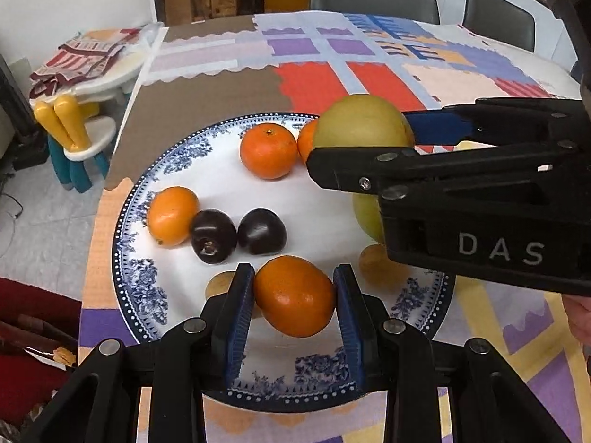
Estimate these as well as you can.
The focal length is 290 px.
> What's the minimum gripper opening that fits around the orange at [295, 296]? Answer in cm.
I'd estimate 3.5 cm.
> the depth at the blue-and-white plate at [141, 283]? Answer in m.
Somewhere near 0.145 m.
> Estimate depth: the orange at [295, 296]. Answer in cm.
Roughly 10.4 cm.
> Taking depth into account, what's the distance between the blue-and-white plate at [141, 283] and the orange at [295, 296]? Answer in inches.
The distance is about 3.8 in.
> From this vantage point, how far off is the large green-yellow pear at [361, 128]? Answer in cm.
About 11.5 cm from the camera.
